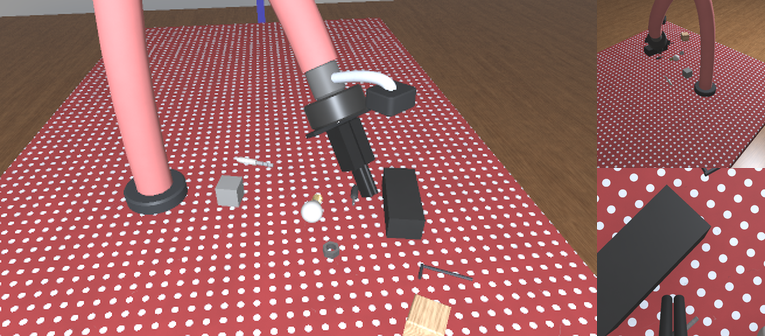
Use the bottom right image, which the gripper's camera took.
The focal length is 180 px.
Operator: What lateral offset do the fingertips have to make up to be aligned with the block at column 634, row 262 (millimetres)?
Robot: It's 27 millimetres to the left.
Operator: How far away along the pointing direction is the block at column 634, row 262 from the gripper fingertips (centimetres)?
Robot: 0.7 centimetres more.
